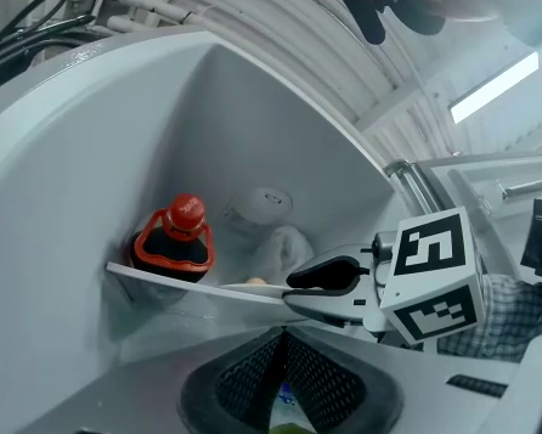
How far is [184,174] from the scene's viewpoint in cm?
32.3

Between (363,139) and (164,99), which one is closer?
(164,99)

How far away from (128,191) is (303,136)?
0.240 meters

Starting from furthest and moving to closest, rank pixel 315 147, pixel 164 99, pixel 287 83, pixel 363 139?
pixel 363 139 → pixel 315 147 → pixel 287 83 → pixel 164 99

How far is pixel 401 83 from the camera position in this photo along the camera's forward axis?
1.273 m

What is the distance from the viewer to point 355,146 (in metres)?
0.278

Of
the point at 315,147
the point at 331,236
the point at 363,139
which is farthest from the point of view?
the point at 363,139

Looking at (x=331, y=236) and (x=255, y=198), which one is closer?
(x=255, y=198)

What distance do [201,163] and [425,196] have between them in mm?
426

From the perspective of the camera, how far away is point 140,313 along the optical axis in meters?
0.318

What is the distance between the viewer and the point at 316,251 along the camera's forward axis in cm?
49.2

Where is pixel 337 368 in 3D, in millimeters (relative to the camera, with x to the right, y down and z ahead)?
(25, 60, 55)

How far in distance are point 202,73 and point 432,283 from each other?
1.007ft

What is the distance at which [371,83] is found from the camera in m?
1.334

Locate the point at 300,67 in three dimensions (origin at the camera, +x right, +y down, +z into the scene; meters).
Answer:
(0.224, -1.251, 1.296)

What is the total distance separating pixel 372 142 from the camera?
5.912 ft

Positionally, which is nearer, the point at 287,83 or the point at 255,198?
the point at 287,83

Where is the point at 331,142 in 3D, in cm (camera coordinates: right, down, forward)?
(9.4, -12.1, 27.6)

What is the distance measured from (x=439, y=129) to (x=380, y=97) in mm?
903

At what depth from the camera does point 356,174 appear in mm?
323

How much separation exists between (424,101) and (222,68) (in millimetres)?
2209

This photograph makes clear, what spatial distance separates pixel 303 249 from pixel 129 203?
0.346m

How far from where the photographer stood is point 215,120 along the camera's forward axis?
249mm
